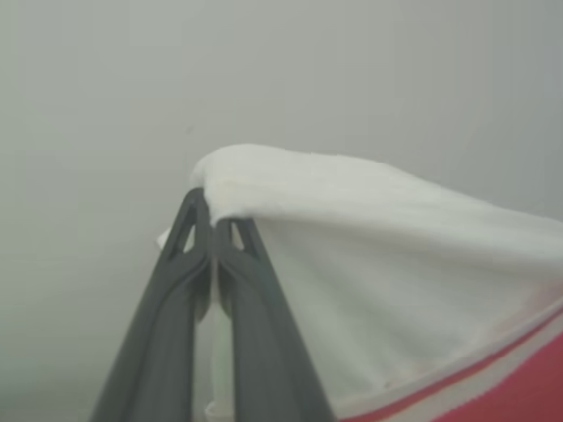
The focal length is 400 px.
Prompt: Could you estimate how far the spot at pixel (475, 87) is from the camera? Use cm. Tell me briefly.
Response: That's 48.8 cm.

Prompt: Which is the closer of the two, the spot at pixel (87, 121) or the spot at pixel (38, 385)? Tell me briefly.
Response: It looks like the spot at pixel (87, 121) is nearer.

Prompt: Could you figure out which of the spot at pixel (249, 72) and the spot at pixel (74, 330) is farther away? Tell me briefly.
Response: It's the spot at pixel (74, 330).

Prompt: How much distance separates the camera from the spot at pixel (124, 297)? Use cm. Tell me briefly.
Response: Approximately 49.0 cm.

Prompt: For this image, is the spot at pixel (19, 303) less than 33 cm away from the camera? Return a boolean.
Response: False

